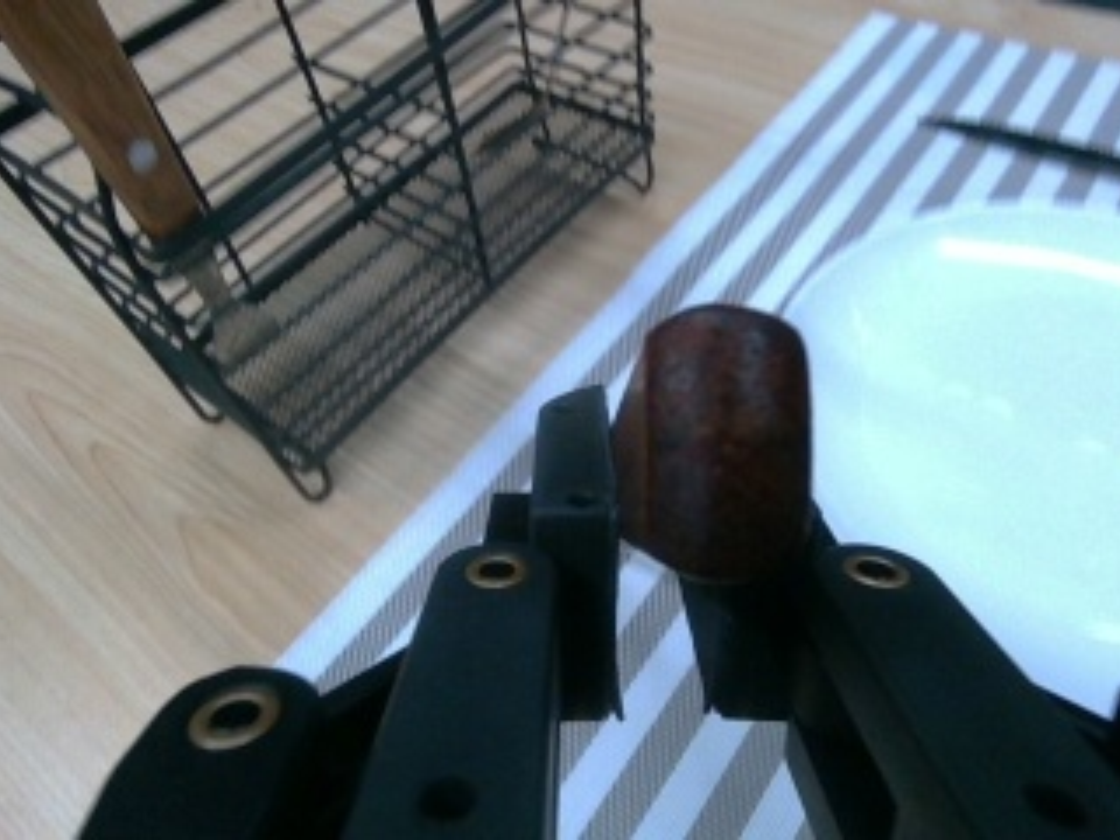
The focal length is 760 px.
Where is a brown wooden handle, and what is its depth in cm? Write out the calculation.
Location: (57, 36)
Edge pixels: (67, 124), (135, 74)
Apparent span = √((135 − 67)² + (124 − 74)²) = 84 px
Physical span ≈ 1.5 cm
Depth = focal length × physical span ÷ apparent span = 760 × 1.5 ÷ 84 = 13.6 cm
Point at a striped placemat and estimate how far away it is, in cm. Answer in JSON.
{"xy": [673, 775], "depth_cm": 20.7}
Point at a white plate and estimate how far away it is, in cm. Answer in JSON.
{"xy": [1058, 351], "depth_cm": 27.0}
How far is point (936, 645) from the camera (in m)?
0.062
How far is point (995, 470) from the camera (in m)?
0.247
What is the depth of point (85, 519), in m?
0.278
